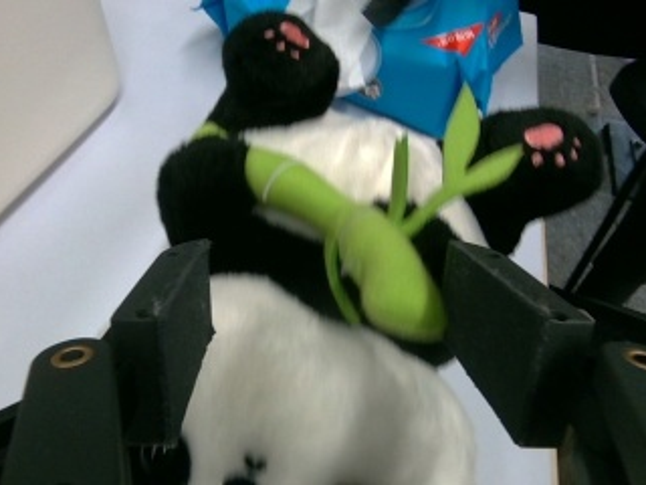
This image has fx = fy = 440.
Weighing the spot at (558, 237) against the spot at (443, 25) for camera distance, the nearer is the spot at (443, 25).
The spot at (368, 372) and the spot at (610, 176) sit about 1447 mm from each other.
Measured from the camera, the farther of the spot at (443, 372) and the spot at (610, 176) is the spot at (610, 176).
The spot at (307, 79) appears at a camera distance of 174 mm.
